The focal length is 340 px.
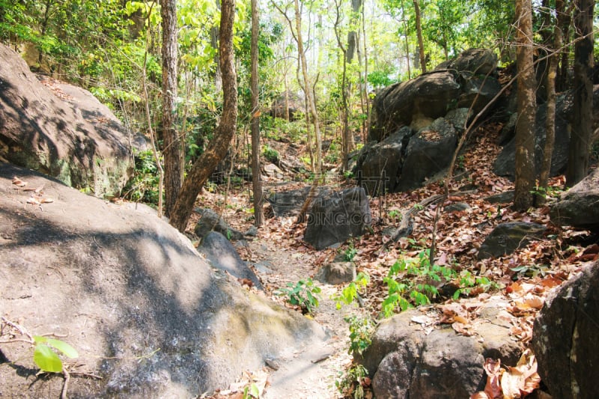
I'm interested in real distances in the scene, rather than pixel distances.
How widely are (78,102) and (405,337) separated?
7.68 meters

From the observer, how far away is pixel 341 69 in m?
16.3

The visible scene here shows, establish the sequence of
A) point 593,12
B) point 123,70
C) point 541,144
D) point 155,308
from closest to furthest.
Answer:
point 155,308
point 593,12
point 541,144
point 123,70

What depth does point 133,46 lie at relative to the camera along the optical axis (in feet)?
32.7

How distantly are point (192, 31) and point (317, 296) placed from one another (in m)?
5.66

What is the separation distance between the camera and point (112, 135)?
697 cm

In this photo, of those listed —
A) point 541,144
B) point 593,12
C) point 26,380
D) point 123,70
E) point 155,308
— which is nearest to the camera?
point 26,380

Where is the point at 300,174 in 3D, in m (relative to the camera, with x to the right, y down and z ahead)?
(0.05, -1.23, 16.52)

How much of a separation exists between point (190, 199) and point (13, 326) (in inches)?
136

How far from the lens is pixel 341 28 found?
45.9 feet

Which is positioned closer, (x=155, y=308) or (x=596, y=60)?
(x=155, y=308)

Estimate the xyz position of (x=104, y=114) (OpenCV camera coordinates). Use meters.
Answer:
(-4.22, -1.83, 7.42)

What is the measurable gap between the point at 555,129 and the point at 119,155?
978 centimetres

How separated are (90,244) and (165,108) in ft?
12.9

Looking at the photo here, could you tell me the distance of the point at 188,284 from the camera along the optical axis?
3.83m

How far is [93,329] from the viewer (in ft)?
9.01

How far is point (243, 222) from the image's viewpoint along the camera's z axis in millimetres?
11172

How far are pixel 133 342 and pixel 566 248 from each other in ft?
15.3

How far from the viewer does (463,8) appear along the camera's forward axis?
37.1ft

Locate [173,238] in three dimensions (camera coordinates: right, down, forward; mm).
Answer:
(-1560, 481, 4242)

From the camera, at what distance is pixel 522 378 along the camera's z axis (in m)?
2.08

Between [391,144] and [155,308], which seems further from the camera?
[391,144]

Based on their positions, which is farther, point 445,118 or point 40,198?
point 445,118
